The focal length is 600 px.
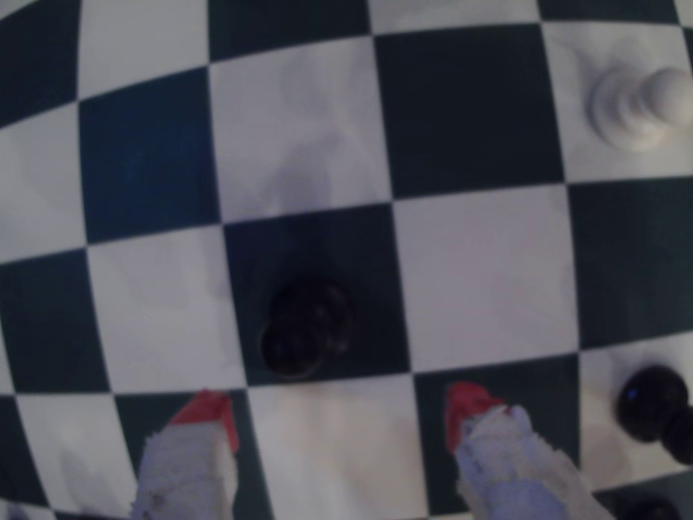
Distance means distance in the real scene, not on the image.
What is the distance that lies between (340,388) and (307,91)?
64 mm

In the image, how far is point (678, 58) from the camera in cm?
11.1

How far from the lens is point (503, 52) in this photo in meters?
0.12

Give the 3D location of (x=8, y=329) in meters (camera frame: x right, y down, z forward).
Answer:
(-0.093, 0.018, 0.134)

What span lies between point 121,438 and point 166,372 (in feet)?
0.08

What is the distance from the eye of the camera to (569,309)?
11.9 cm

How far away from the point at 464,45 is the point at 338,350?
0.226 feet

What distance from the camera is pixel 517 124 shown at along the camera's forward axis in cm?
11.7

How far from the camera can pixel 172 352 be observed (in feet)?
0.42

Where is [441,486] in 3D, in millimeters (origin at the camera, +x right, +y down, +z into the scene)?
(21, 52, 126)

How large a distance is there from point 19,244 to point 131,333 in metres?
0.04

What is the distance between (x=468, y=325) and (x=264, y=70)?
7.0 cm

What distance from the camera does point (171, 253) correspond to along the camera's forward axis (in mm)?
127

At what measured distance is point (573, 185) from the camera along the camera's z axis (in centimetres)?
11.7

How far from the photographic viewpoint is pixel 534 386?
0.12 m

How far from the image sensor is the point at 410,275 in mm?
122

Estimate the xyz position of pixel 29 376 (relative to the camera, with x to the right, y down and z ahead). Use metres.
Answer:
(-0.087, 0.031, 0.135)
